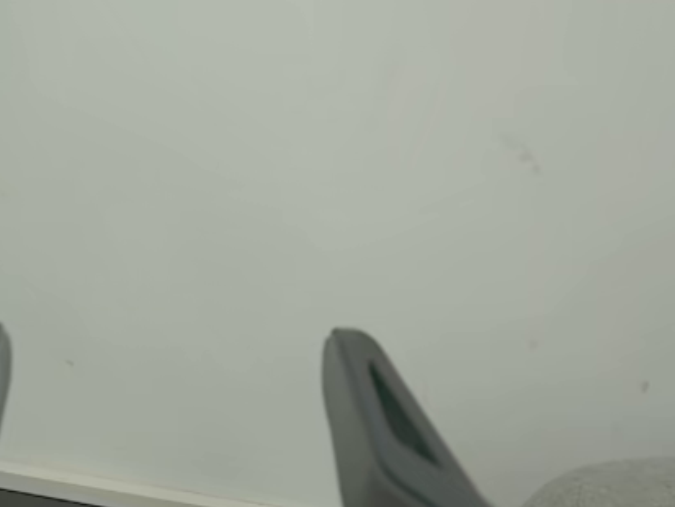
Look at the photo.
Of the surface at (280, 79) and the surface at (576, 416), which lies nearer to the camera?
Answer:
surface at (280, 79)
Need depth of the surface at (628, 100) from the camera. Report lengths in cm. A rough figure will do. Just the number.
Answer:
61
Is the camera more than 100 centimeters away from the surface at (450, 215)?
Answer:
No
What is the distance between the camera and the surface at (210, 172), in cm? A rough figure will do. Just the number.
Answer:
63
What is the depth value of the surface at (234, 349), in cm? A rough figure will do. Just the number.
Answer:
69
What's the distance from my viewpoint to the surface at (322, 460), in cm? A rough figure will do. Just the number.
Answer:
73
